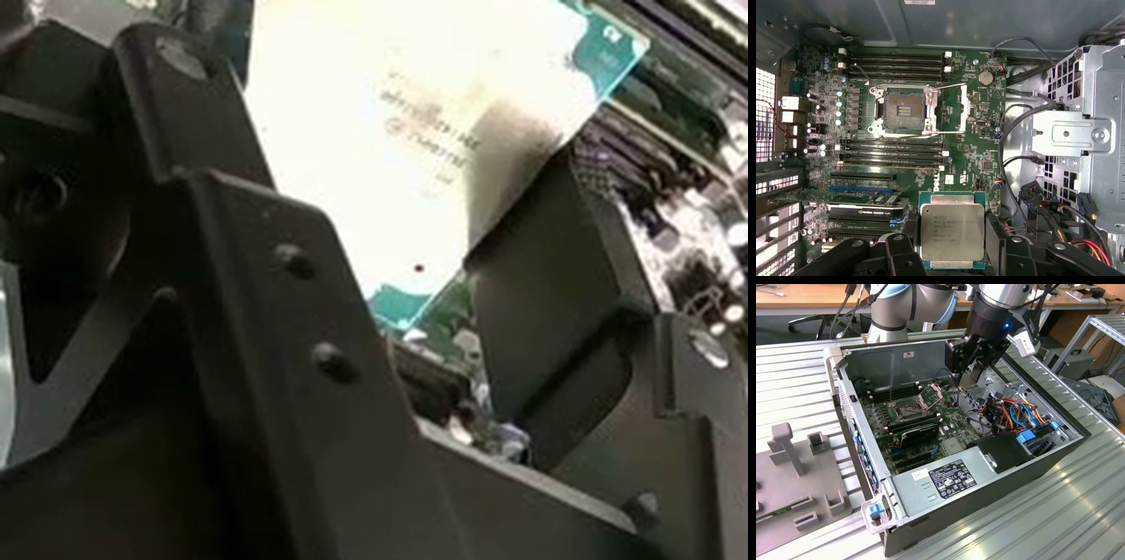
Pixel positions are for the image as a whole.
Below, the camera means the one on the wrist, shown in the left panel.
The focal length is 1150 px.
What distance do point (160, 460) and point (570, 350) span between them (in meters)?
0.08

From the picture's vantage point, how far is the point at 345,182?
0.16 m

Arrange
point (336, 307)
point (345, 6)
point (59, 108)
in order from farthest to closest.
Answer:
1. point (345, 6)
2. point (59, 108)
3. point (336, 307)

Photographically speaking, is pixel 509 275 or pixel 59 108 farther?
pixel 509 275

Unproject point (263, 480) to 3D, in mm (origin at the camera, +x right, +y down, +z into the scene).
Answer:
(-7, 13, 75)

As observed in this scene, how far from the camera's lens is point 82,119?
11.4 centimetres

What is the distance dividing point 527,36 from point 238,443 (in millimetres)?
97

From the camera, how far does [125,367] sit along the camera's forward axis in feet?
0.32

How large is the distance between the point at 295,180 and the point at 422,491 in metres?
0.09

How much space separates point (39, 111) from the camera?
0.366 ft

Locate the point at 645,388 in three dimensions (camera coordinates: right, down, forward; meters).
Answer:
(0.029, 0.012, 0.125)

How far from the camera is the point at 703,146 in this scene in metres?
0.35

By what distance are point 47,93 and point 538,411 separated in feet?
0.24

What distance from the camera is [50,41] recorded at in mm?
120

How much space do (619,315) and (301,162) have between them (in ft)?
0.16

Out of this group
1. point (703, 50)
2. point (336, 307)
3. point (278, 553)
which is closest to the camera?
point (278, 553)

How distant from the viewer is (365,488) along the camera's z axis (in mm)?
76

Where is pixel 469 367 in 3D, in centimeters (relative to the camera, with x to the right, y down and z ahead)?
(3.3, 3.1, 40.5)

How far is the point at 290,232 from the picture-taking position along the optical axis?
0.10 metres

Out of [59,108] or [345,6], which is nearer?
[59,108]

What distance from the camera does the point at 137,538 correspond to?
0.240ft
